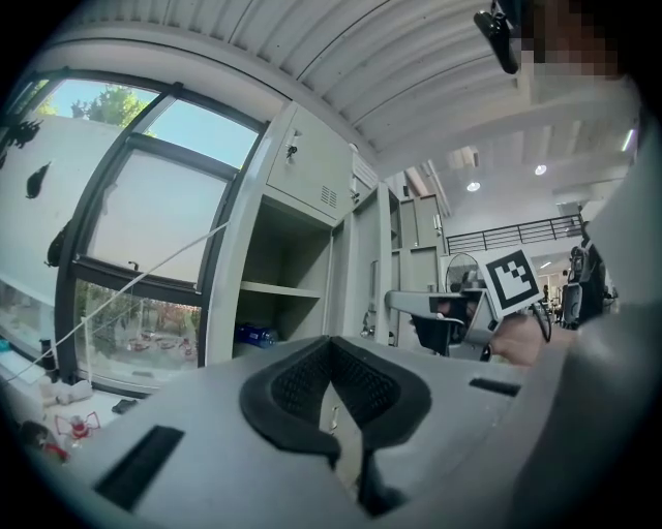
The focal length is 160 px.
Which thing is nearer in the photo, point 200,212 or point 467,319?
point 467,319

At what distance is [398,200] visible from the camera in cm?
98.0

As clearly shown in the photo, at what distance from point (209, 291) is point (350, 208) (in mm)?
880

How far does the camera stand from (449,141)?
3.583 ft

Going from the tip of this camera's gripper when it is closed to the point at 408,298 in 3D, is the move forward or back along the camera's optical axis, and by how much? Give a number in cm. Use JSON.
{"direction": "forward", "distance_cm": 7.4}

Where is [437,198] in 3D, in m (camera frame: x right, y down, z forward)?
(0.686, -0.389, 0.835)

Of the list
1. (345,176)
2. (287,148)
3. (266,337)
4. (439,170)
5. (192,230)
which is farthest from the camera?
(439,170)

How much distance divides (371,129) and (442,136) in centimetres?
74.6

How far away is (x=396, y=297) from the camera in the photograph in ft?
0.639

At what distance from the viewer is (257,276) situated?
0.674 metres

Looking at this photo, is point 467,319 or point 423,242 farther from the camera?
point 423,242

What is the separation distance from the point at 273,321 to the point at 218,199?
0.874 metres

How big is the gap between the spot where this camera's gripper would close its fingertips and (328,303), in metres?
0.370

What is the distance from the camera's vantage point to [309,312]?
0.530 m

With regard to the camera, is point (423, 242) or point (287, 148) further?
point (423, 242)

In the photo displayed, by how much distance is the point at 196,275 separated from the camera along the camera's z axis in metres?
0.761

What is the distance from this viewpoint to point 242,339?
479 millimetres

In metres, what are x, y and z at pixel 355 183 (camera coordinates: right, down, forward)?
(0.116, -0.332, 0.628)

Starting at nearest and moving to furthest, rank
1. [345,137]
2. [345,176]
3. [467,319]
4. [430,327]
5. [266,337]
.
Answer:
[467,319] → [430,327] → [266,337] → [345,176] → [345,137]

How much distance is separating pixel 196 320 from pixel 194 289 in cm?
19.0

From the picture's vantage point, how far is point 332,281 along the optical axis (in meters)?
0.477

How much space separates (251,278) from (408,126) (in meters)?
2.026

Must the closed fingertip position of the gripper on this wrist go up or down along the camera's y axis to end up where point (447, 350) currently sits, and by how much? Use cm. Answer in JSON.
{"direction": "down", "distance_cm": 6.3}

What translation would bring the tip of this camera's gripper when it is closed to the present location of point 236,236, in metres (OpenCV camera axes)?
(-0.203, -0.105, 0.193)

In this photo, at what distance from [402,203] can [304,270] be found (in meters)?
0.833

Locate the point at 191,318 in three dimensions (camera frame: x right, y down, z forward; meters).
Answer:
(-0.805, 0.347, 0.717)

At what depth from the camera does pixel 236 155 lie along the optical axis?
0.982m
